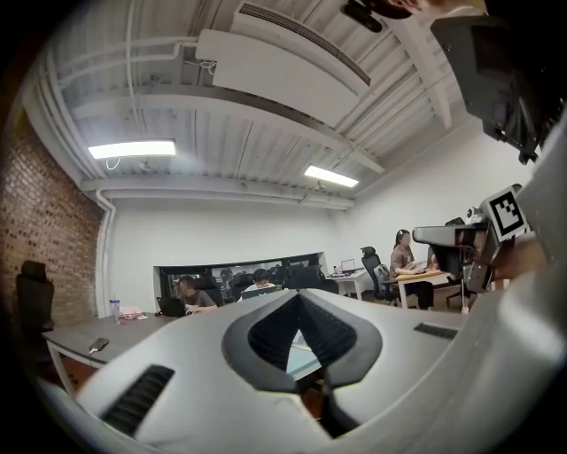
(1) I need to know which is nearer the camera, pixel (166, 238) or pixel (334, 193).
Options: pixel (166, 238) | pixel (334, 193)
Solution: pixel (166, 238)
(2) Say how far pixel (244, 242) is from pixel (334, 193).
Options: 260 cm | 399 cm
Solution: 260 cm
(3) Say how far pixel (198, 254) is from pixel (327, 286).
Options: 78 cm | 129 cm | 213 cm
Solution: 213 cm
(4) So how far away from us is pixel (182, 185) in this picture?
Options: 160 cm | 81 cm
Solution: 160 cm
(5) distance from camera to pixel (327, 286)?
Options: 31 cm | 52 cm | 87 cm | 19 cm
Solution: 87 cm
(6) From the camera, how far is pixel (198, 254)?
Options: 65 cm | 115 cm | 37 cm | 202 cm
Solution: 202 cm
